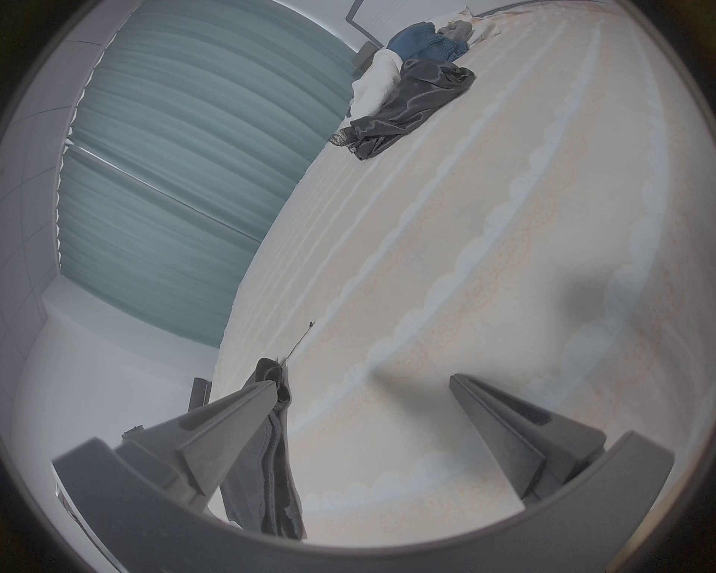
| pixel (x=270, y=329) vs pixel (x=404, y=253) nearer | pixel (x=404, y=253) |
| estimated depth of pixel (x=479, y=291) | 3.6 in |
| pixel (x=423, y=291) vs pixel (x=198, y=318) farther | pixel (x=198, y=318) |
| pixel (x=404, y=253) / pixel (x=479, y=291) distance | 2.6 in |
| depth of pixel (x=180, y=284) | 58.7 in |
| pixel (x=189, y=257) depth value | 54.9 in |
